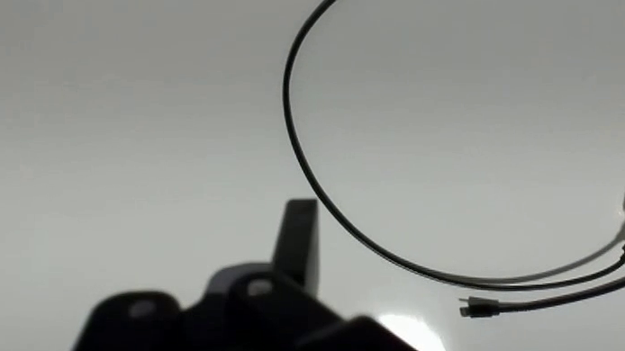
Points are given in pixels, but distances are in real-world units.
As the crow flies, the point at <112, 35> to the point at <291, 68> is 113 millimeters.
Straight-line distance, the point at <529, 162> to the point at <17, 141>: 330 millimeters.
In camera coordinates, the point at <477, 12> has a depth of 391 millimeters.
The distance from the camera to the point at <17, 141> is 449 millimeters.
Relative to the camera, the point at <32, 295> is deeper than the point at <529, 162> by 68 millimeters.
The point at <112, 35> is at a depth of 423 millimeters.
